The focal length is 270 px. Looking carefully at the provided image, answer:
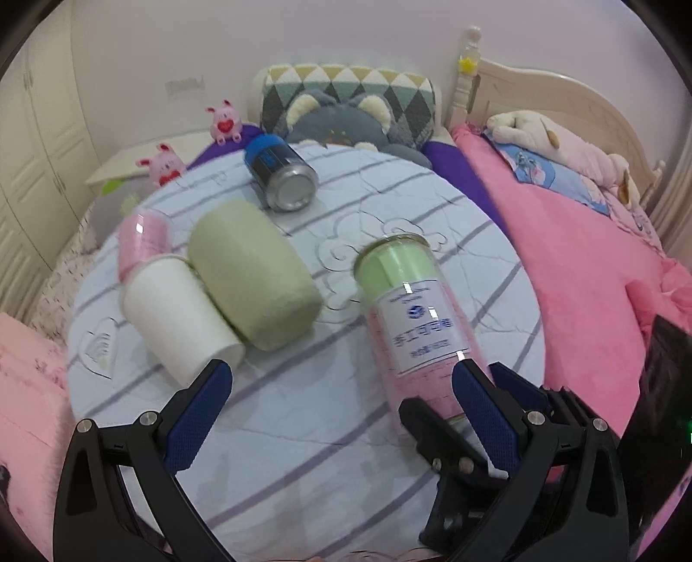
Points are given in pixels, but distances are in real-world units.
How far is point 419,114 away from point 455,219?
758 millimetres

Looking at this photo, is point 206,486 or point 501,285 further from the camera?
point 501,285

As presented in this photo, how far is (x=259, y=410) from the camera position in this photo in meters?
0.167

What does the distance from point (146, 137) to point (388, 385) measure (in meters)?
1.776

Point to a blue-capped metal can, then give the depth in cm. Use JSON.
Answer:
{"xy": [281, 177], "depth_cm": 25.9}

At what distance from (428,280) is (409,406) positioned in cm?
8.0

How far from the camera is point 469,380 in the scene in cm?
8.9

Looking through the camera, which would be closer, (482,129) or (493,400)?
(493,400)

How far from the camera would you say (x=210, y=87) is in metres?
0.903

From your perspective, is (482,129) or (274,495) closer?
(274,495)

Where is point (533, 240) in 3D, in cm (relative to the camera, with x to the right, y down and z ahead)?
(48.9, -11.3, 53.7)

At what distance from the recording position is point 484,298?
234mm

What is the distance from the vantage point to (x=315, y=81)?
782 mm

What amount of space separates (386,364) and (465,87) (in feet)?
3.910

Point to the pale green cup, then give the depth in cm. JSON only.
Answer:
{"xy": [255, 277], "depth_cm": 16.6}

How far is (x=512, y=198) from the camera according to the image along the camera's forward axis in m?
0.639

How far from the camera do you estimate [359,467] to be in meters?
0.145

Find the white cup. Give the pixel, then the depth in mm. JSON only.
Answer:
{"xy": [182, 316], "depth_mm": 149}

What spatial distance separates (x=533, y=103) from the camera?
745 mm

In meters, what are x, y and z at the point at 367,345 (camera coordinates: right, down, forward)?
(0.022, 0.047, 0.203)
